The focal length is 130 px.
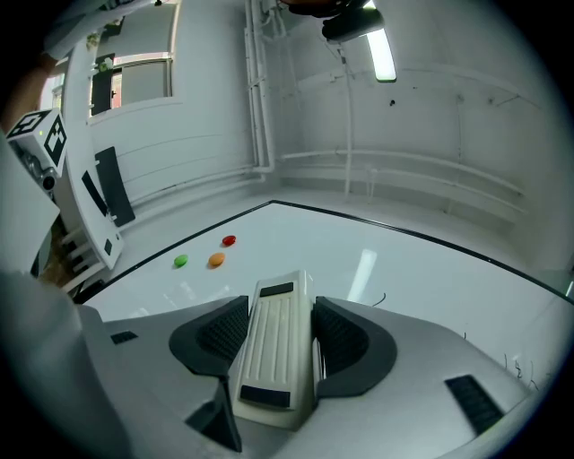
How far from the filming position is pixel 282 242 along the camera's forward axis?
260 mm

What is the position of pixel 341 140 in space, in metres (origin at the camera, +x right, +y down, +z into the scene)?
(0.865, -1.353, 1.767)

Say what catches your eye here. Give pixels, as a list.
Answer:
- eraser (274,359)

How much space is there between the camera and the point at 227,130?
62.98 inches

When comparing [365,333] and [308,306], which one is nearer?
[365,333]

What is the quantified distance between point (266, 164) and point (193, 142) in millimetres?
1074

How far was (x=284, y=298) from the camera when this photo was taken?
95 millimetres

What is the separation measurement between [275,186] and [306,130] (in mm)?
1188

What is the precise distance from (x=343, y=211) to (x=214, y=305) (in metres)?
1.483

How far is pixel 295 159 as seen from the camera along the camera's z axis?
7.601ft

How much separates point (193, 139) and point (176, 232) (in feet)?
3.846

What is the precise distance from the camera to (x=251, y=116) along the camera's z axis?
1.663 m

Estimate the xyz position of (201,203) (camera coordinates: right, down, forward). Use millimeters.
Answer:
(-1124, -352, 1658)

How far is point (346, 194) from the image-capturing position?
1.482 metres

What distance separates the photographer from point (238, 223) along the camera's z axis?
35.7 cm

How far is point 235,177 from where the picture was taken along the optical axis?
1945mm

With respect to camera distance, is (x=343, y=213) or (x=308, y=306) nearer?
(x=308, y=306)

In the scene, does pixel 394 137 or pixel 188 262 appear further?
pixel 394 137
